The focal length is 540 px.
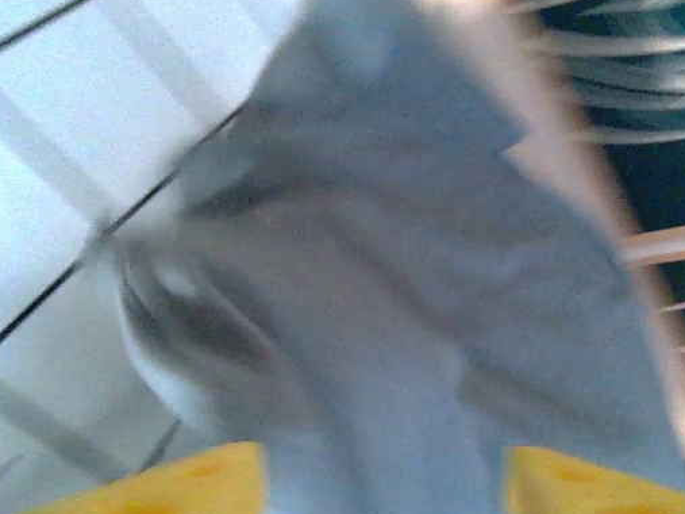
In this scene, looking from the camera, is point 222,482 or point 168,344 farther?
point 168,344

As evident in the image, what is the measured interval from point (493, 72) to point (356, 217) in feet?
0.726

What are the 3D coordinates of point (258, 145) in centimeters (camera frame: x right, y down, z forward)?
(-5.5, -7.4, 36.4)

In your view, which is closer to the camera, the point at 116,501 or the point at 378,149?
the point at 116,501

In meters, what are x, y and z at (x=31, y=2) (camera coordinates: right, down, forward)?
(-0.162, -0.133, 0.293)

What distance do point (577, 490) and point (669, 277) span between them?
1.864 feet

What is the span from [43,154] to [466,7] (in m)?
0.347

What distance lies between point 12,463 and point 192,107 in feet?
0.720

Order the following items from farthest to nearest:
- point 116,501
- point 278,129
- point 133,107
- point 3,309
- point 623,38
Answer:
point 623,38
point 278,129
point 133,107
point 3,309
point 116,501

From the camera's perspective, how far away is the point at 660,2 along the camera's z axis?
1.257 ft

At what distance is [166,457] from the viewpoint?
29.7 cm

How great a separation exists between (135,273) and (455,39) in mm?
344

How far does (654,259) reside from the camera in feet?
1.762

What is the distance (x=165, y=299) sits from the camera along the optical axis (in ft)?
0.963

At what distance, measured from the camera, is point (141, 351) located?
277mm

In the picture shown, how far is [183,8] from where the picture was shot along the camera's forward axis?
0.354m

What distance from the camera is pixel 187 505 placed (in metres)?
0.070

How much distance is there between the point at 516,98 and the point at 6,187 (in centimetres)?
40.6

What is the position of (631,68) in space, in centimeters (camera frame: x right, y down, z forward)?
(23.5, -15.3, 42.3)

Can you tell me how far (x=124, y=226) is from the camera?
1.001ft

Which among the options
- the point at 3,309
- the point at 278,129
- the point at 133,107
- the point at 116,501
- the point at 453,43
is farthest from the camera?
the point at 453,43

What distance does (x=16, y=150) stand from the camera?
276mm
